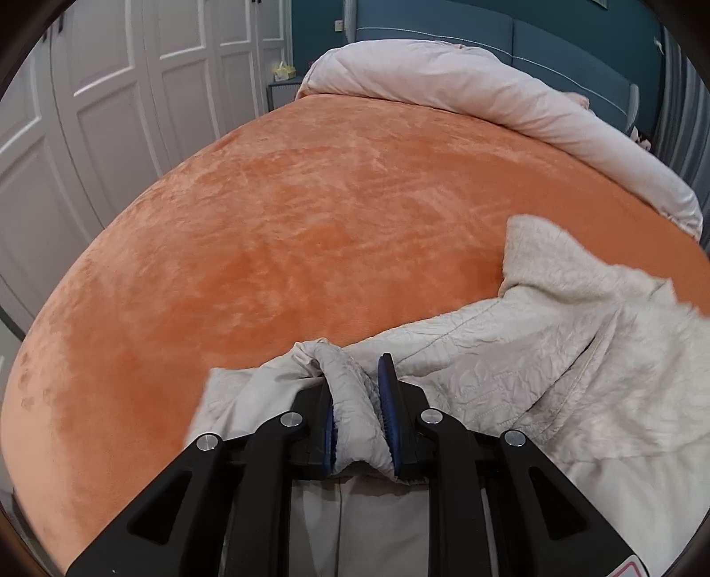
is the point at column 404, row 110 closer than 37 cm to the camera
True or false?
false
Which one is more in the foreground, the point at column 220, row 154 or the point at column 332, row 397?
the point at column 332, row 397
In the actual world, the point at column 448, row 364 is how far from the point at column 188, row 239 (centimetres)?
24.4 cm
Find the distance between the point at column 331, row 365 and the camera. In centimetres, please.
10.8 cm
